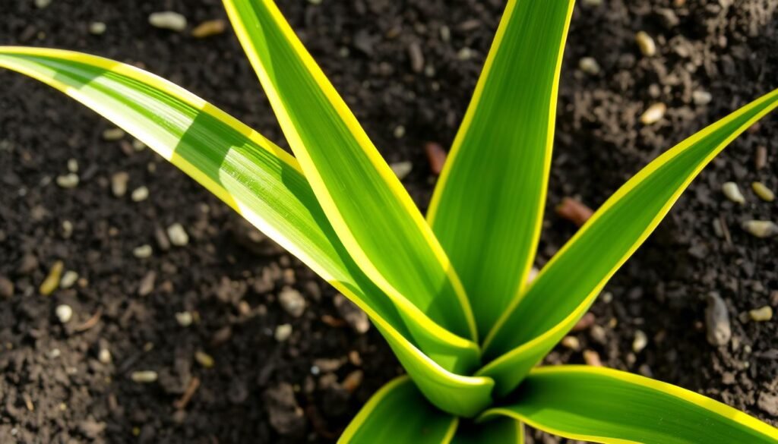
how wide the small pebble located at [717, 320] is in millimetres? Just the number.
9
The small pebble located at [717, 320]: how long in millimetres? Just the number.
19
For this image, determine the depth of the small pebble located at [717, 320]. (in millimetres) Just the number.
374
